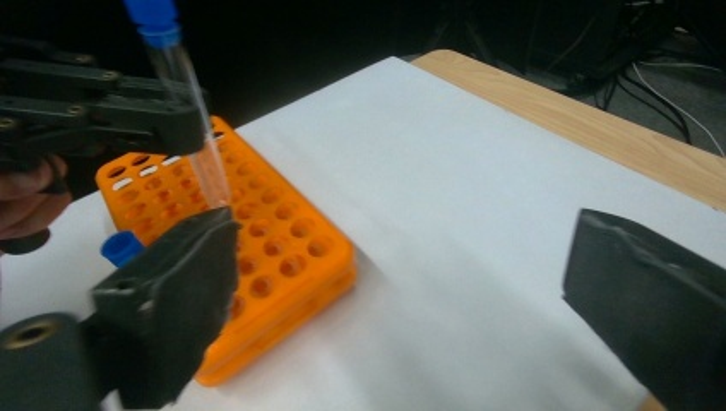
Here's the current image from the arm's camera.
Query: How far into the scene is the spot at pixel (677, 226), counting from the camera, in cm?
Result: 28.4 centimeters
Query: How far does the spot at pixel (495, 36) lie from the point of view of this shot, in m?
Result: 1.393 meters
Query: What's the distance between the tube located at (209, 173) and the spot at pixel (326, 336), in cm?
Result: 13.7 centimeters
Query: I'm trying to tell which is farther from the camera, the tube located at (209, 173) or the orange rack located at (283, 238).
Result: the orange rack
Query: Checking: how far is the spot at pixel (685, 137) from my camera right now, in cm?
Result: 124.4 centimeters
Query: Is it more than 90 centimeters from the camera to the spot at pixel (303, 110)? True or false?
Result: false
